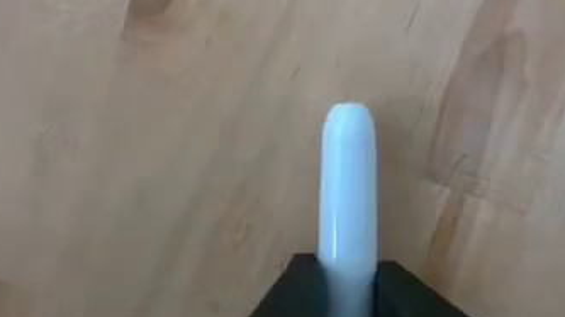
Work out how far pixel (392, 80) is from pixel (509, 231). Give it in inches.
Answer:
1.4 inches
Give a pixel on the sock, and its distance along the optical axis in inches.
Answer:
I don't see any sock in this image.
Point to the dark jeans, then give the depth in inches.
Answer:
I don't see any dark jeans in this image.
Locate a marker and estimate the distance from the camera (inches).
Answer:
(348, 217), 3.7 inches
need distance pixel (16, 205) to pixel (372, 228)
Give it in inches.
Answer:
Looks like 2.7 inches.
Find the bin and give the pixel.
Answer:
This photo doesn't show any bin.
